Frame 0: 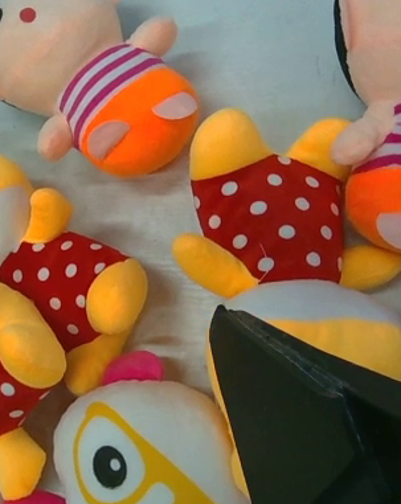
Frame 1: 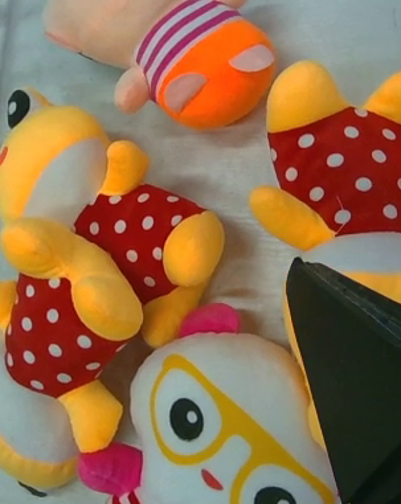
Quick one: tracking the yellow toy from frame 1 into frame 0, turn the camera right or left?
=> left
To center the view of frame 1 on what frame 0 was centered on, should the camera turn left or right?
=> right
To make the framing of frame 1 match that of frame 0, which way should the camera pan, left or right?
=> right
